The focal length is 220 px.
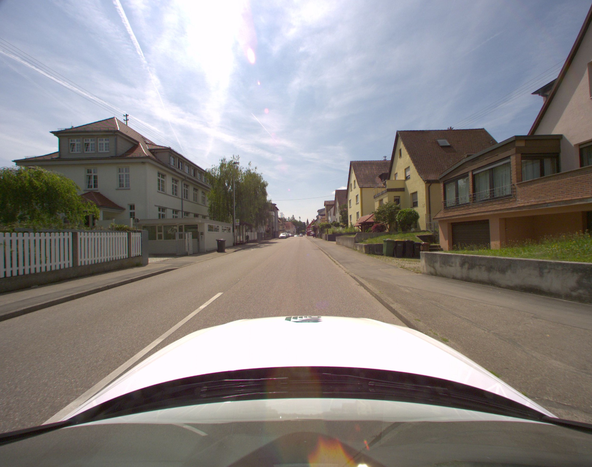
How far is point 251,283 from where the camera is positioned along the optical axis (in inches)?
258

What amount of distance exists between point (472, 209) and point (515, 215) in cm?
181

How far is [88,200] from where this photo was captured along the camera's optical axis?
9.44 metres

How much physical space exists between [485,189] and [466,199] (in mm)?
1437

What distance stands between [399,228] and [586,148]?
11.5 meters

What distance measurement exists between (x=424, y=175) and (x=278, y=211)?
61143 mm

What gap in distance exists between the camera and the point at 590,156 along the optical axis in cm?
859

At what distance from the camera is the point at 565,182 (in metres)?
7.49

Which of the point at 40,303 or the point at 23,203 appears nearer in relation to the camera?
the point at 40,303

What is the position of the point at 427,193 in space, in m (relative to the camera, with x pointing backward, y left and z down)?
(-18.78, -10.77, -3.23)

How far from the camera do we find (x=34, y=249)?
22.1 ft

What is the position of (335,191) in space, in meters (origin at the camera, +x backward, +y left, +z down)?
(-54.96, -8.85, -9.99)

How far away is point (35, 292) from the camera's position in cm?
589

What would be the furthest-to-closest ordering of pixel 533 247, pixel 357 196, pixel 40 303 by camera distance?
1. pixel 357 196
2. pixel 533 247
3. pixel 40 303

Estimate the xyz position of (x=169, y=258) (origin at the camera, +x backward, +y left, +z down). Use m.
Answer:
(-14.71, 8.70, 1.73)

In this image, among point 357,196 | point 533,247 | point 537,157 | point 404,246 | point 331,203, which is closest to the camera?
point 533,247

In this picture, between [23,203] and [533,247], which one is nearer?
[533,247]

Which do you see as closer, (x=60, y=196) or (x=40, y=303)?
(x=40, y=303)

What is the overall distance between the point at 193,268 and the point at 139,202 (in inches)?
561

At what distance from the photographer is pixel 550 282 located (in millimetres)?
4235

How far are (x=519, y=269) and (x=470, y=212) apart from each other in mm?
8251

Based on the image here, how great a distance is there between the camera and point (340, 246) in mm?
19094

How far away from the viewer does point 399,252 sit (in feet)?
44.7
